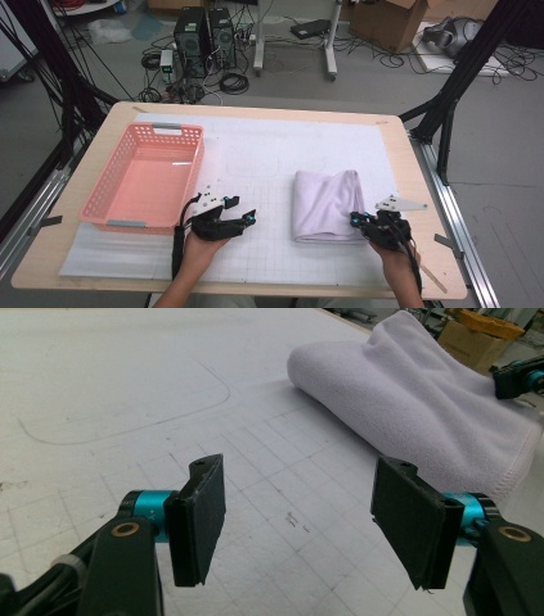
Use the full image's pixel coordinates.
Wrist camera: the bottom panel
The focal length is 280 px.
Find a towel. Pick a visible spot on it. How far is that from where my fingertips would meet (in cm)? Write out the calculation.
Where the fingertips would meet: pixel (295, 480), depth ≈ 11.4 cm
Towel: pixel (417, 404), depth ≈ 20.5 cm
Ahead = object depth − fingertip depth = 20.5 − 11.4 = 9.1 cm
Right of the fingertips ≈ 9.8 cm
Down from the fingertips ≈ -5.0 cm
Distance = √(ahead² + right² + down²) = √(9.1² + 9.8² + (-5.0)²) = 14.3 cm
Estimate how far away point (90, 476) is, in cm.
15.0
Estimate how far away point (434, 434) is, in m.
0.187
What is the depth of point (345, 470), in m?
0.197
